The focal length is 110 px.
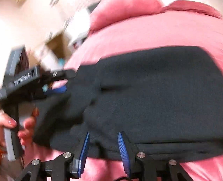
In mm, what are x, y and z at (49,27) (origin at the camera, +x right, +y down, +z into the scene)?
(-1193, -1311, 1626)

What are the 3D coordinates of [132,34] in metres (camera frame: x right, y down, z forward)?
(0.123, -0.327, 0.556)

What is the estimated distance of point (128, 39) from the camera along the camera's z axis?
0.51 m

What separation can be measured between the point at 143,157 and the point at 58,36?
2.35 meters

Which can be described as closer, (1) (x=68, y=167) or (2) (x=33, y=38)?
(1) (x=68, y=167)

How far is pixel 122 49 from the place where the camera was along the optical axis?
1.425 ft

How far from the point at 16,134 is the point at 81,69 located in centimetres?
28.0

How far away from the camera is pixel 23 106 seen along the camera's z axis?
0.16m

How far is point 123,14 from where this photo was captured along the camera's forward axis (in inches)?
36.49

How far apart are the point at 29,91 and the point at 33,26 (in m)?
2.24

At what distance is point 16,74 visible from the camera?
136mm

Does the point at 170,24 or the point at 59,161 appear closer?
the point at 59,161

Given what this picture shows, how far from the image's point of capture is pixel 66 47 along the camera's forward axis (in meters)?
2.07

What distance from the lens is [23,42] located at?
137.9 centimetres

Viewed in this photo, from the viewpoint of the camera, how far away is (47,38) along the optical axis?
173.3 centimetres

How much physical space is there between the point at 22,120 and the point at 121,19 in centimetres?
120.6

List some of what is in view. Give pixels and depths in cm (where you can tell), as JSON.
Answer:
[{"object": "black garment", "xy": [159, 97]}, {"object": "pink bed cover", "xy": [159, 34], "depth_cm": 43.2}]

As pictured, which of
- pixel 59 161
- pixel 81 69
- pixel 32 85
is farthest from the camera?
pixel 81 69
